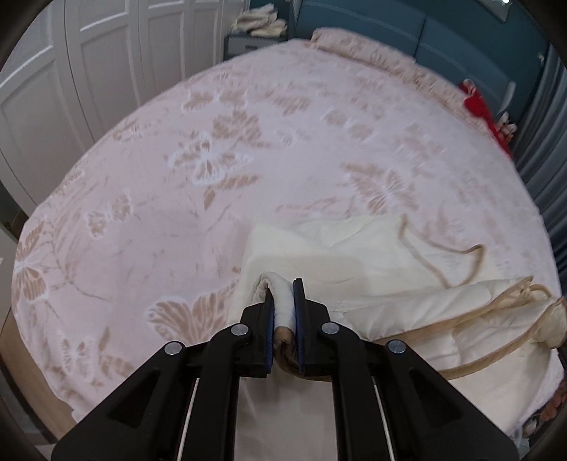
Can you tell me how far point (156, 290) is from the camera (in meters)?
0.180

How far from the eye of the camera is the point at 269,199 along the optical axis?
26.8cm

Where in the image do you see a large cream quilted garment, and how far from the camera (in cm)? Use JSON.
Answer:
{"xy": [382, 255], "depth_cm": 23.7}

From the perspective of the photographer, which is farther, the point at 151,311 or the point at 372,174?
the point at 372,174

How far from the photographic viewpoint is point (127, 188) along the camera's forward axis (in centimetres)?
23.6

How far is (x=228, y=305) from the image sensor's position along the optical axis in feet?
0.621

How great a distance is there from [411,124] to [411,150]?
18.4 cm

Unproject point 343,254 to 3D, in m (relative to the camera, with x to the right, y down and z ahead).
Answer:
(0.064, 0.025, 0.227)

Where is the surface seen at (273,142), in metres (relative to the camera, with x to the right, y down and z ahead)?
(-0.016, -0.143, 0.334)

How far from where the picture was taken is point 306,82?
1.754 ft

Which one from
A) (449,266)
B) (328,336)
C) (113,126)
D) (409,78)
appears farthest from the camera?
(409,78)

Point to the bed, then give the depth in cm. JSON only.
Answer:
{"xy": [248, 142], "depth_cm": 32.3}

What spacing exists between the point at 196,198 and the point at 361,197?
22.6 centimetres

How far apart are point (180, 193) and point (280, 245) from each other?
0.144 meters

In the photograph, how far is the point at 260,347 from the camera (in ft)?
0.230

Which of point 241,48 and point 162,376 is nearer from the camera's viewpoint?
point 162,376

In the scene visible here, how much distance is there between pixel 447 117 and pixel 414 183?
83.3 centimetres

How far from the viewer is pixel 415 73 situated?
89.3 centimetres

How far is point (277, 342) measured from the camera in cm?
8.3
